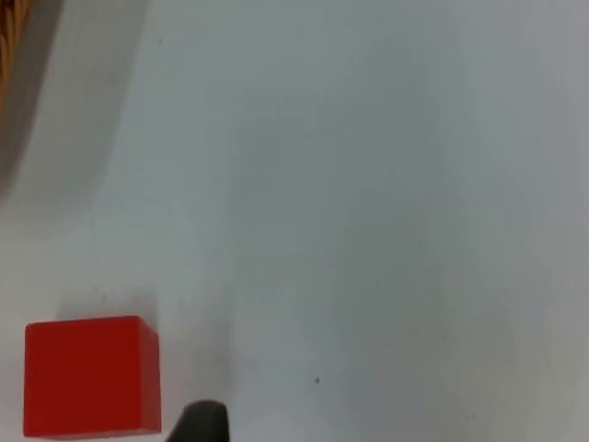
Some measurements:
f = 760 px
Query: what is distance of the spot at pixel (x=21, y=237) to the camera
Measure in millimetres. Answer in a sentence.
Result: The range from the camera to the spot at pixel (x=21, y=237) is 387mm.
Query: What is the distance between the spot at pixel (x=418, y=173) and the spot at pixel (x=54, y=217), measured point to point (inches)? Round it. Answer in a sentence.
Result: The spot at pixel (x=418, y=173) and the spot at pixel (x=54, y=217) sit about 7in from each other.
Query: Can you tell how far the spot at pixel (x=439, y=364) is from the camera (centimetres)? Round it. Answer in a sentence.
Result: From where the picture was taken, the spot at pixel (x=439, y=364) is about 36cm away.
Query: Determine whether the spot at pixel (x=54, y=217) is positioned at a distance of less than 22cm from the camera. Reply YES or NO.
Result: NO
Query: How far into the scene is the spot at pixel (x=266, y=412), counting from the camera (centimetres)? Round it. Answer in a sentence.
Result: From the lens, the spot at pixel (x=266, y=412) is about 36cm away.
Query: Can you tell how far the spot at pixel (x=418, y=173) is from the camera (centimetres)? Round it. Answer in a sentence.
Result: The depth of the spot at pixel (x=418, y=173) is 40cm.
